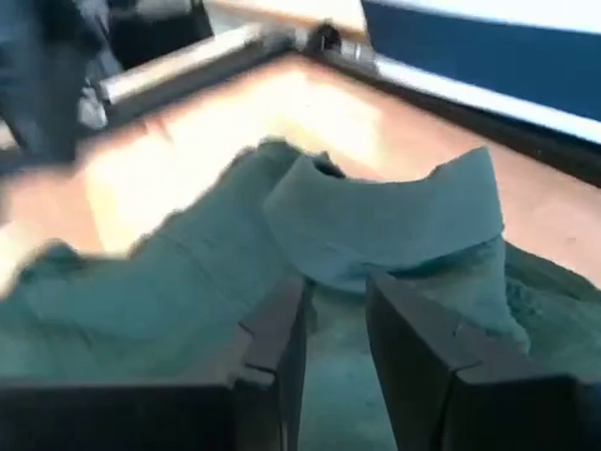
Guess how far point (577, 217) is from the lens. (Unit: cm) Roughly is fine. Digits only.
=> 28
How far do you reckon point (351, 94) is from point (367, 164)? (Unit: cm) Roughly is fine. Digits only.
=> 15
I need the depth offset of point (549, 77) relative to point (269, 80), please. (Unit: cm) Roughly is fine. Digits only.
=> -27
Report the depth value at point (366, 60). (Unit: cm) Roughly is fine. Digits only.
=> 51
